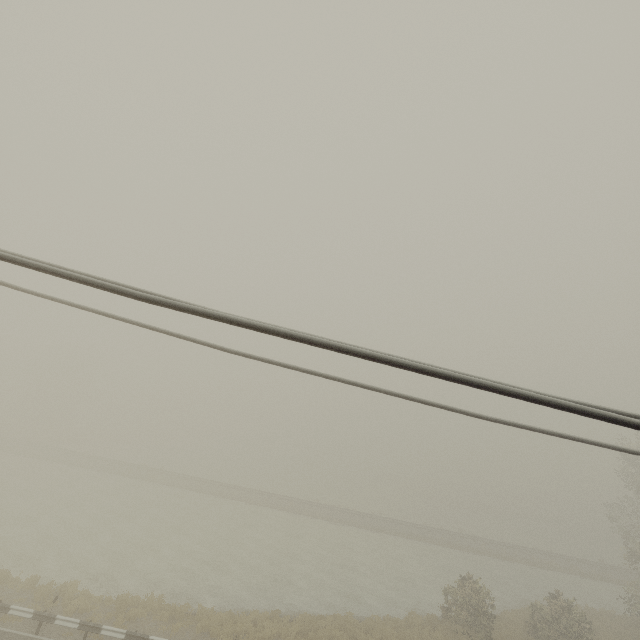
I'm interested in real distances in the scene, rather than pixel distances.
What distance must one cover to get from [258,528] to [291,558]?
7.57 meters

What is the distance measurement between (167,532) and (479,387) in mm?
34745

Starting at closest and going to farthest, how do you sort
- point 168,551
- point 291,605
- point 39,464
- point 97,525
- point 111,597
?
point 111,597 < point 291,605 < point 168,551 < point 97,525 < point 39,464

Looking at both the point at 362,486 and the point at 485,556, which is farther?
the point at 362,486

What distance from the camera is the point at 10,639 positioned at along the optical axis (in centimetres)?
1273

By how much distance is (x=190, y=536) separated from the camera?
92.6 ft

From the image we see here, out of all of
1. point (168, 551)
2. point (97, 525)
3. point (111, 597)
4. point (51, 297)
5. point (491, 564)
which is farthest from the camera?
point (491, 564)

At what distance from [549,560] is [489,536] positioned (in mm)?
10674

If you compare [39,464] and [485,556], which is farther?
[39,464]

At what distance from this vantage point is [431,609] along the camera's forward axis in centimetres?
2291

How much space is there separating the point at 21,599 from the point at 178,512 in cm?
2007

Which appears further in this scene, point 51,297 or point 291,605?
point 291,605

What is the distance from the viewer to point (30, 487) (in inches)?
1287

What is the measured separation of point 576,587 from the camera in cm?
3362

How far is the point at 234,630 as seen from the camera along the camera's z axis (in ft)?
51.6

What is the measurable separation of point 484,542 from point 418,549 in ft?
36.4

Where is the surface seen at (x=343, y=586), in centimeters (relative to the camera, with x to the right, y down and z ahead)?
(177, 2004, 2406)

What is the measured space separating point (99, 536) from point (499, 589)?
3442 cm
